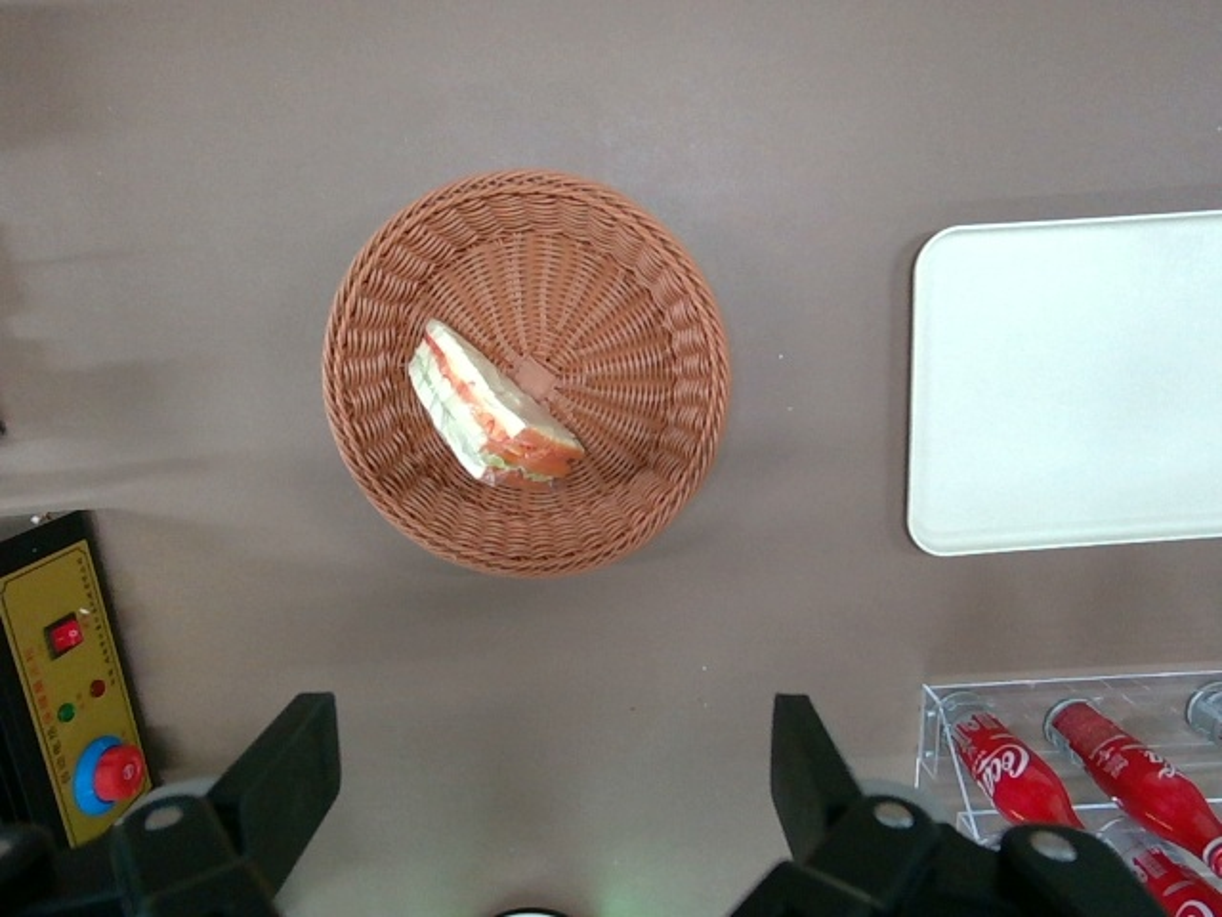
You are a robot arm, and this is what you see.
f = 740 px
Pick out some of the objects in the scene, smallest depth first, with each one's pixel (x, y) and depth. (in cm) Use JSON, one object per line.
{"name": "wrapped sandwich", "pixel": [501, 434], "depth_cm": 47.2}
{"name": "red soda bottle", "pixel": [1016, 780], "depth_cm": 54.8}
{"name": "yellow black control box", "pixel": [73, 761], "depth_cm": 56.0}
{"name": "red soda bottle", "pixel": [1144, 784], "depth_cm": 56.1}
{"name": "brown wicker basket", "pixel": [592, 306], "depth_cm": 56.1}
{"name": "white tray", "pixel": [1066, 390], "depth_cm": 59.4}
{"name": "clear plastic bin", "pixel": [1152, 707], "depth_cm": 66.6}

